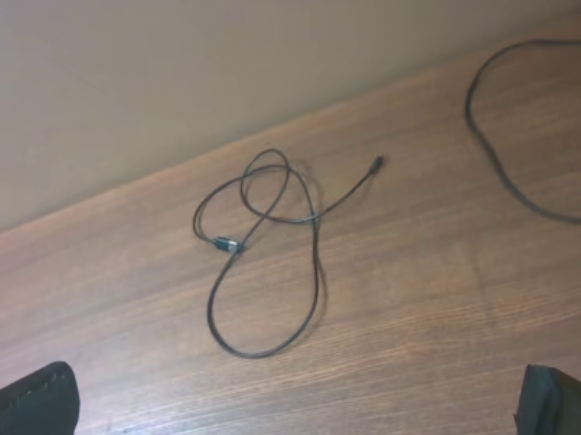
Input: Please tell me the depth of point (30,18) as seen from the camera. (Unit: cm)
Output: 55.3
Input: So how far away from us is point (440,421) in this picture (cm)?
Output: 34.7
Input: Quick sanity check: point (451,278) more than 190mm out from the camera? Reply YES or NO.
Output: YES.
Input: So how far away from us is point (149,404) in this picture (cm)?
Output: 46.1
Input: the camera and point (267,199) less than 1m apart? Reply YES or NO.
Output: YES.
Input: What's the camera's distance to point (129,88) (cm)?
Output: 62.7
